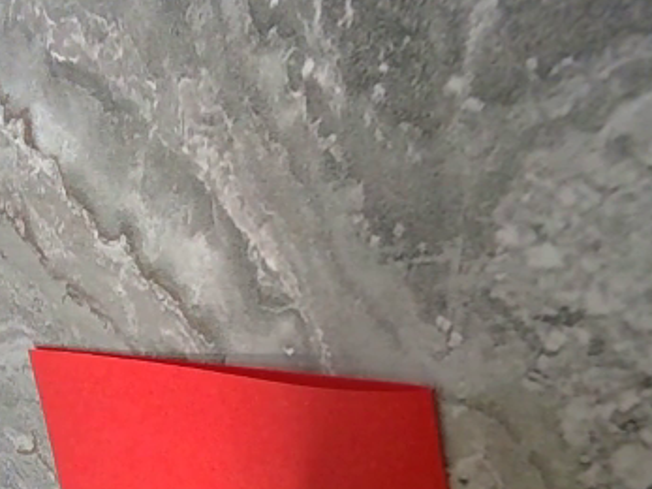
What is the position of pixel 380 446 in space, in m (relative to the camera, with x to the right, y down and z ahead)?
(0.006, 0.022, 0.079)

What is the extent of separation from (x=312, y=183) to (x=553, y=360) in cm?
3.2

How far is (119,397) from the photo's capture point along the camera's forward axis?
117 mm

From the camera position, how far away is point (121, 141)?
0.345ft

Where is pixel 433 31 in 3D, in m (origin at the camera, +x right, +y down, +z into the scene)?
(0.009, -0.019, 0.067)

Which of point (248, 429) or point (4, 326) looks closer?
point (248, 429)

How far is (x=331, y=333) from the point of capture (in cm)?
8.3

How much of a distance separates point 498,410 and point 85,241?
0.075 meters

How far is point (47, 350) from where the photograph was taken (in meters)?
0.135

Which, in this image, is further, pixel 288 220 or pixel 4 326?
pixel 4 326

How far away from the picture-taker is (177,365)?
4.10 inches

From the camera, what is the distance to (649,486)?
60 mm

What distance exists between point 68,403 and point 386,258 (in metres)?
0.082

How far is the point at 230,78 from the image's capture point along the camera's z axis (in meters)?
0.087

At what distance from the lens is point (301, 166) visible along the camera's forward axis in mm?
81

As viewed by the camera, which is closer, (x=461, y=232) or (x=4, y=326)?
(x=461, y=232)

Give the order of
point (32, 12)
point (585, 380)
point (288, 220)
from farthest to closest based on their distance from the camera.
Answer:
point (32, 12)
point (288, 220)
point (585, 380)

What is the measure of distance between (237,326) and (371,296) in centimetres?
2.4

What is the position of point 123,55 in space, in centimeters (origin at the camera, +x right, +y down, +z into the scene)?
(-2.8, -2.6, 10.1)

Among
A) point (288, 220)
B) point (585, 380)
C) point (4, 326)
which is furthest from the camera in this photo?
point (4, 326)

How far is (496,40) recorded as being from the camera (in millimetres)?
63

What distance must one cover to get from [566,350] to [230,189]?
0.045m

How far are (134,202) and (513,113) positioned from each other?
0.061 meters
